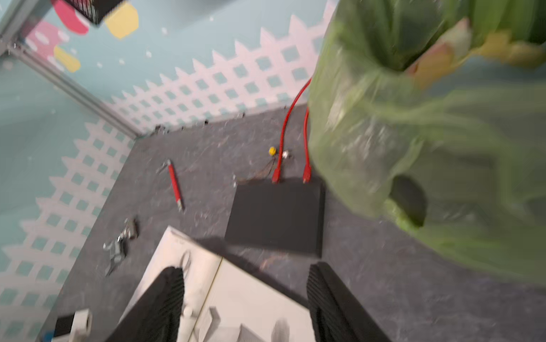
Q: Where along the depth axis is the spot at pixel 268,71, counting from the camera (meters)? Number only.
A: 0.499
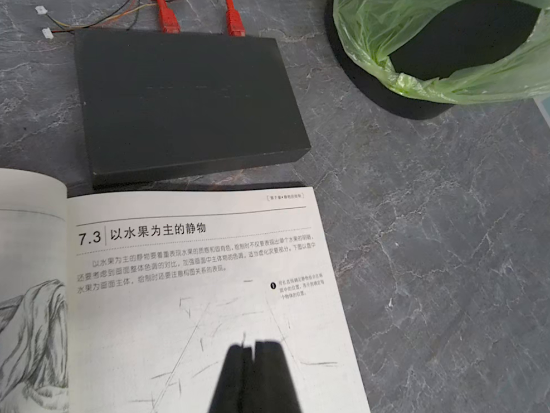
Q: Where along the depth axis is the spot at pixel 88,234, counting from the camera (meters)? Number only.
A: 0.211
